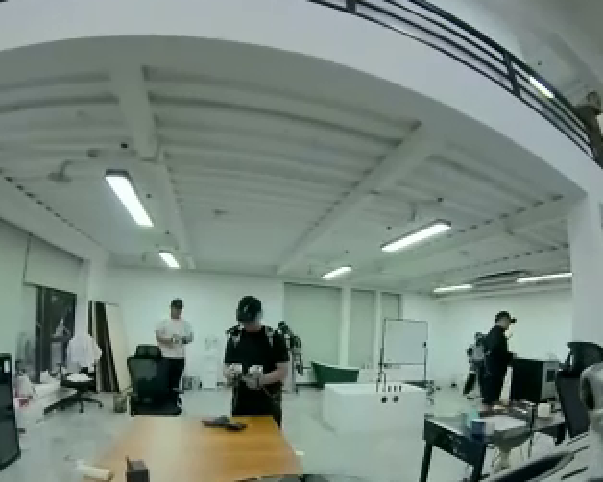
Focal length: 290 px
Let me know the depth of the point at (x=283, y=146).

242.1 centimetres

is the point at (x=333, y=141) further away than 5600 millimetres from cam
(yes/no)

no

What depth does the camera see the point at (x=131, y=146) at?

246.4 centimetres

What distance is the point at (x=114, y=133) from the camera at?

227.6 centimetres

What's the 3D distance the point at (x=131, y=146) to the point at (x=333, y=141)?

171.8 centimetres

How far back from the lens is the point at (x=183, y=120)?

216.6 centimetres

